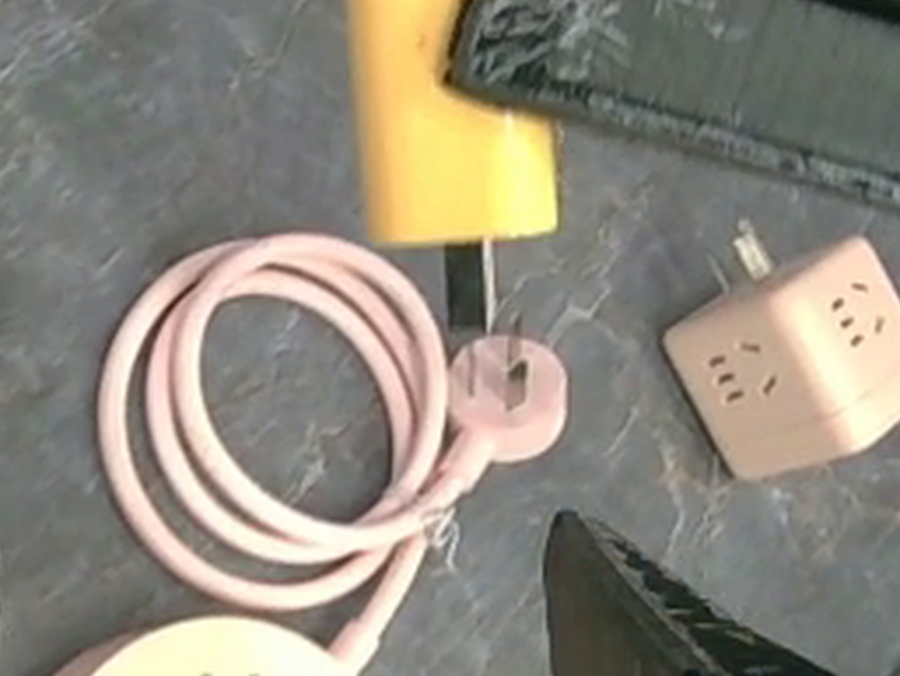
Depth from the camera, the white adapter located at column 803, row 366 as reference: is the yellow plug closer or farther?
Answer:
closer
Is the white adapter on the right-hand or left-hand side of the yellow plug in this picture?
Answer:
right
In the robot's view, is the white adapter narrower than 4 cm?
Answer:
no
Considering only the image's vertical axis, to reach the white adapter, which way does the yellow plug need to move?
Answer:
down
